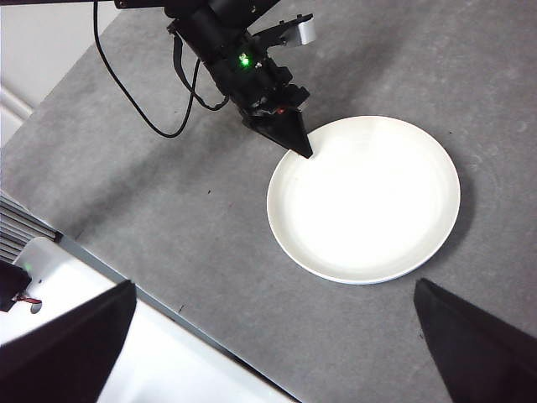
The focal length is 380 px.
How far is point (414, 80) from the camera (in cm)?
49.4
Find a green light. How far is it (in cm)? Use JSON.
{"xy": [245, 60], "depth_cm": 39.6}
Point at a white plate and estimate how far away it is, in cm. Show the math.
Pixel: (361, 211)
Endpoints: (267, 199), (459, 199)
Span in pixels = 459 - 267 = 192 px
Actual span ≈ 21.0 cm
Distance from the camera = focal length · actual span / span in pixels = 380 · 21.0 / 192 = 41.6 cm
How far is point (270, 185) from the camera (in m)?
0.47
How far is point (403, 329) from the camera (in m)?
0.37
